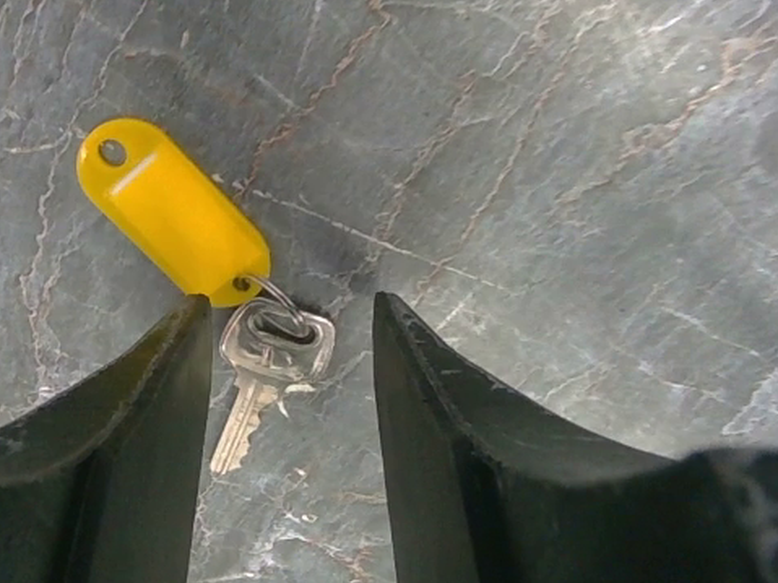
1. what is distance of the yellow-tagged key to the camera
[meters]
The camera sees the yellow-tagged key at a depth of 0.146m.
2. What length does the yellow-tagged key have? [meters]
Along its longest axis, the yellow-tagged key measures 0.049m.
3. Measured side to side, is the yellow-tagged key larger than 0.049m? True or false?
false
